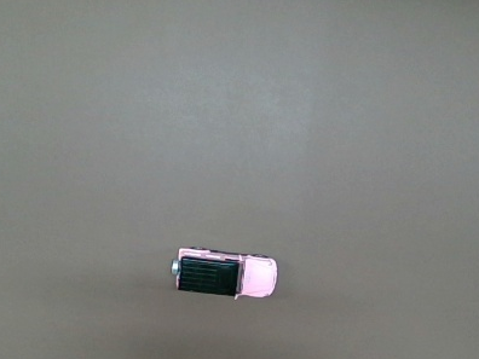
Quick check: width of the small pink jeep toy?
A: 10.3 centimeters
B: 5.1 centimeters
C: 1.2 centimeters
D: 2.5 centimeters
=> B: 5.1 centimeters
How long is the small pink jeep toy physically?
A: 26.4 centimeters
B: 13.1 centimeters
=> B: 13.1 centimeters
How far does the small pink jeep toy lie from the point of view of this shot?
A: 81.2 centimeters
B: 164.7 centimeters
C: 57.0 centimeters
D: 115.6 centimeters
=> C: 57.0 centimeters
